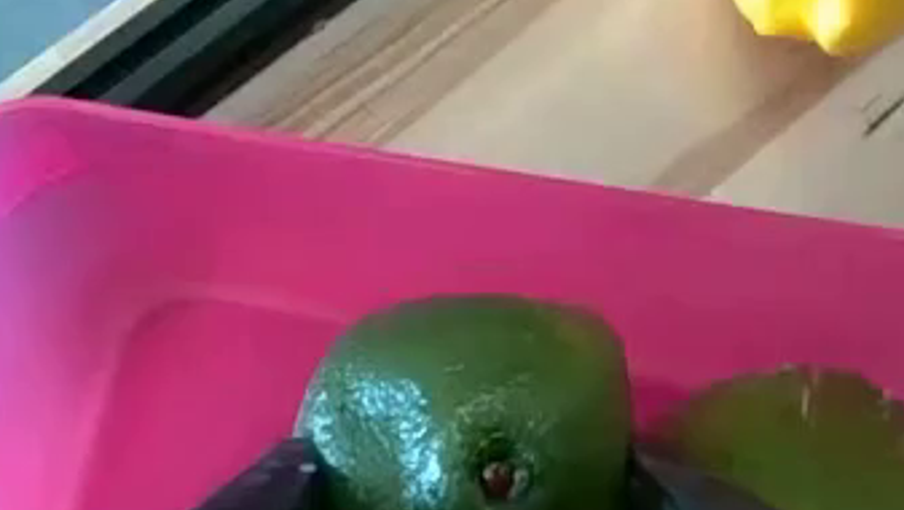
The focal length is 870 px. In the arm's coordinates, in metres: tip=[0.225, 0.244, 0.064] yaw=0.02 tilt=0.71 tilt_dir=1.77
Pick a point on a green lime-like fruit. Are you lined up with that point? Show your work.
Green lime-like fruit: at (468, 473)
Going straight down, the gripper lands at: (474, 483)
Gap right in the image ~ 0.001 m
Gap up in the image ~ -0.002 m
Image right, in the arm's axes = (cos(yaw), sin(yaw)) = (cos(0.02), sin(0.02)) = (1.000, 0.020)
Image up, in the arm's axes = (-sin(yaw), cos(yaw)) = (-0.020, 1.000)
Move = gap right * image right + gap up * image up = 0.001 * (1.000, 0.020) + (-0.002) * (-0.020, 1.000) = (0.001, -0.002) m
New position = tip + move = (0.225, 0.244) + (0.001, -0.002) = (0.226, 0.242) m
Length of the move = sqrt(0.001**2 + (-0.002)**2) = 0.002 m
Lined up (within 0.02 m)? 0.002 < 0.02, so yes
